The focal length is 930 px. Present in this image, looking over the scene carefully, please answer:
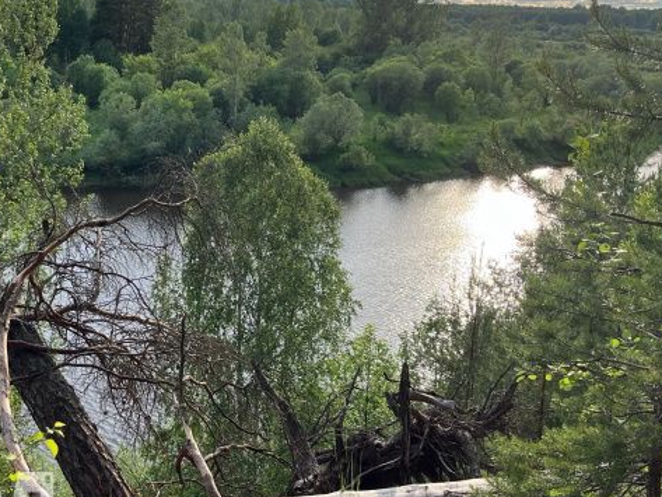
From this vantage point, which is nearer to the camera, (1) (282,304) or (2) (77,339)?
(2) (77,339)

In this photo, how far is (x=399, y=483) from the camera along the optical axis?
5763mm

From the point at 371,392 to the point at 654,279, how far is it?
1069 centimetres

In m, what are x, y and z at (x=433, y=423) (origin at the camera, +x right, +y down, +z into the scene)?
(0.67, 1.16, 6.27)

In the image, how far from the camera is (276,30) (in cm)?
7599

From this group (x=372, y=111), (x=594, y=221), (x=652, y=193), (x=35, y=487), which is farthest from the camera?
(x=372, y=111)

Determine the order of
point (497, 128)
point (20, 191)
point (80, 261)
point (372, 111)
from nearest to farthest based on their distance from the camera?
1. point (80, 261)
2. point (497, 128)
3. point (20, 191)
4. point (372, 111)

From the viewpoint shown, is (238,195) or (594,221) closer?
(594,221)

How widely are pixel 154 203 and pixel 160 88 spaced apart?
42.6 metres

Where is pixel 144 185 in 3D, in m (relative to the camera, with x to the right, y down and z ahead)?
(-1.30, -0.44, 6.46)

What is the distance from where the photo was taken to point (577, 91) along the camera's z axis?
4.61m

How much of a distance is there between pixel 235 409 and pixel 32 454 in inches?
357

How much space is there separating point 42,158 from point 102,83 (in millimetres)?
30452

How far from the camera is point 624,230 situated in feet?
16.5

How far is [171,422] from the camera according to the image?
6790 mm

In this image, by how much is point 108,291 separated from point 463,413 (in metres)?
2.81

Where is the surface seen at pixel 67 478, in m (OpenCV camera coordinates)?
(-1.37, 1.19, 4.72)

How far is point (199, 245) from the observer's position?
603 cm

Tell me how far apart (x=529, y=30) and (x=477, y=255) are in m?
47.5

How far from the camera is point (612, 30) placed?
14.6ft

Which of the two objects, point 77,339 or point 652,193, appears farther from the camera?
point 652,193

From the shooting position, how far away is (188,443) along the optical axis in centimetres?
500

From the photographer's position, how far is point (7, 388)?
13.4 ft
